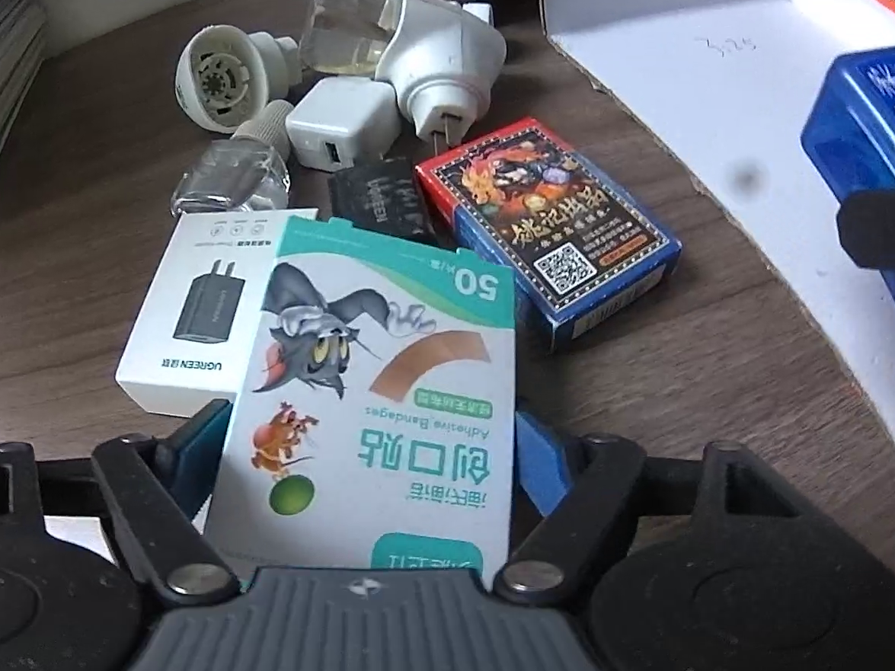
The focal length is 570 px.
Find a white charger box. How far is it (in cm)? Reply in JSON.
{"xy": [186, 352], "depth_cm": 17.6}
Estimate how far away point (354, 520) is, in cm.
11.6
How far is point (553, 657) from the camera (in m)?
0.047
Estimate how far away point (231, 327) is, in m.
0.178
